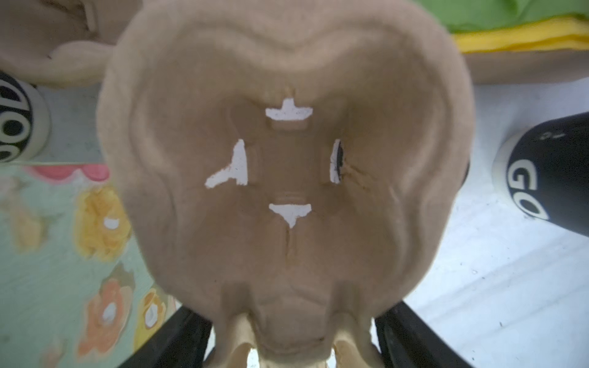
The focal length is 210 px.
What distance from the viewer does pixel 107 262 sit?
0.115 m

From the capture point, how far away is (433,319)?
0.546 feet

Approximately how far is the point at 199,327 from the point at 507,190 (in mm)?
205

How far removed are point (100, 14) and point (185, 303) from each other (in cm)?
18.7

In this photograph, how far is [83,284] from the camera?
10.1 centimetres

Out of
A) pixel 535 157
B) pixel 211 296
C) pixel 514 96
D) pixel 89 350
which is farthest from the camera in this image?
pixel 514 96

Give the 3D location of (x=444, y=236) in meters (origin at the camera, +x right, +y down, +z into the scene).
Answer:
(0.119, 0.043, 0.161)

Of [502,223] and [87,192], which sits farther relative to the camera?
[502,223]

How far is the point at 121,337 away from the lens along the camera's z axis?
0.119m

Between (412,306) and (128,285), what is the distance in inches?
8.04

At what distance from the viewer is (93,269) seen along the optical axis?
107 millimetres

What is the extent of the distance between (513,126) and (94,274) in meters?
0.283

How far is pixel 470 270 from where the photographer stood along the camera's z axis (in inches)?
6.40

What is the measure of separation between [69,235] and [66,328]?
0.125 feet

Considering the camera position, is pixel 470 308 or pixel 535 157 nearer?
pixel 535 157

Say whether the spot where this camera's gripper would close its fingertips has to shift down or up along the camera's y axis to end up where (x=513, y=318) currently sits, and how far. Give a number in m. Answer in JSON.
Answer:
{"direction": "down", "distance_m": 0.055}

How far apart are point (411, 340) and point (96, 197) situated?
15.4 centimetres

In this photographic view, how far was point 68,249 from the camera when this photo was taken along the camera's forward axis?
9.6cm

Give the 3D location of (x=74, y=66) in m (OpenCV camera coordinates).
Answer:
(-0.115, -0.056, 0.110)

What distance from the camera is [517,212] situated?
0.158 m

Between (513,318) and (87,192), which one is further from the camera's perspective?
(513,318)

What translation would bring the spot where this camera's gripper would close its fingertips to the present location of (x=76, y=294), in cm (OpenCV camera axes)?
(-10.0, 0.1, 0.3)

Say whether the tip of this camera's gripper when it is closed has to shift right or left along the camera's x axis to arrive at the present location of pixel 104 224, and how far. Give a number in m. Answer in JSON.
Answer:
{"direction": "left", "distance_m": 0.103}

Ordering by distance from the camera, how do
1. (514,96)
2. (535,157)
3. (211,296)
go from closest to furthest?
(211,296)
(535,157)
(514,96)

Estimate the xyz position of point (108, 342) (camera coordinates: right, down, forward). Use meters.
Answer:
(-0.098, 0.083, 0.111)

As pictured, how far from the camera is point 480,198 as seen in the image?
0.158m

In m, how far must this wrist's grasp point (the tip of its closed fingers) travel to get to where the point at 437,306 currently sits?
0.145
